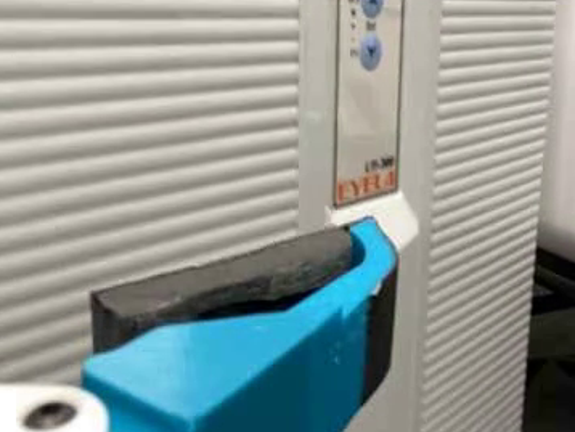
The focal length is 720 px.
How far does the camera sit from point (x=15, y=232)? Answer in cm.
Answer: approximately 18.5 cm
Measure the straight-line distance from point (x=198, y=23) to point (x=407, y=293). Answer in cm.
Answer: approximately 15.4 cm
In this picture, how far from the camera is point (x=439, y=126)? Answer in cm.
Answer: approximately 30.4 cm
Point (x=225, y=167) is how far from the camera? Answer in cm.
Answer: approximately 22.6 cm
